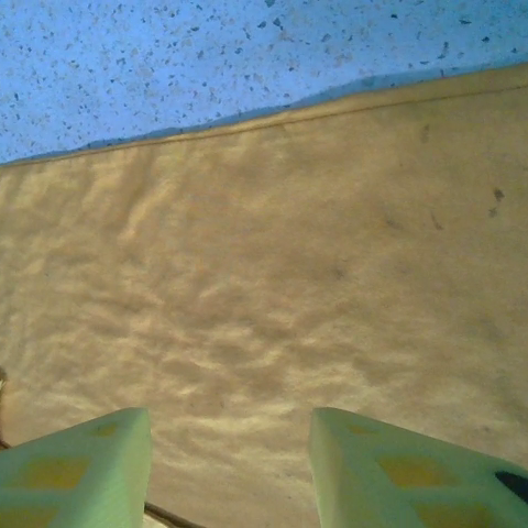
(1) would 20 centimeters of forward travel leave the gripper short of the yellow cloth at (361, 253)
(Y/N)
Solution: N
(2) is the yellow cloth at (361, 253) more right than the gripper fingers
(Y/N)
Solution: Y
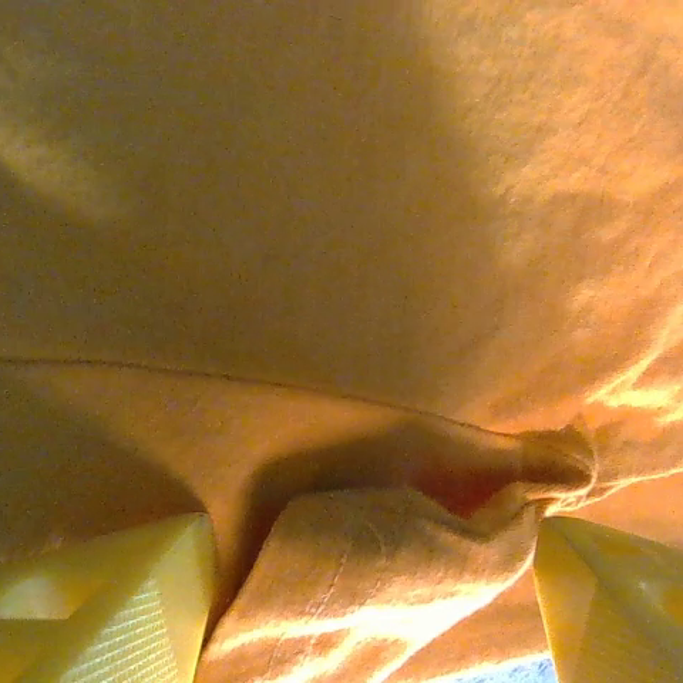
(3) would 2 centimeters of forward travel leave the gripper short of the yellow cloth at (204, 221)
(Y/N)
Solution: N
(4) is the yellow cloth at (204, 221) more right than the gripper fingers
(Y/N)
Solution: N
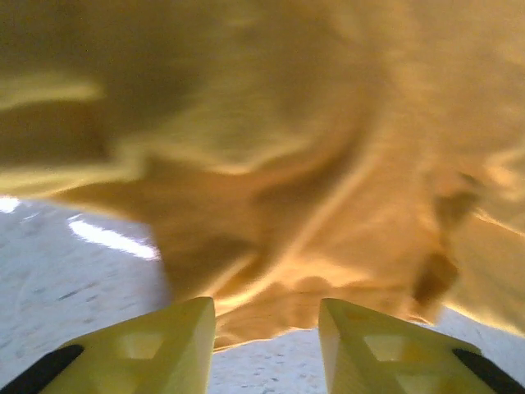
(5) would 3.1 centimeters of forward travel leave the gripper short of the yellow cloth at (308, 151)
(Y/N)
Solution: Y
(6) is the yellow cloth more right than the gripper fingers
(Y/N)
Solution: Y
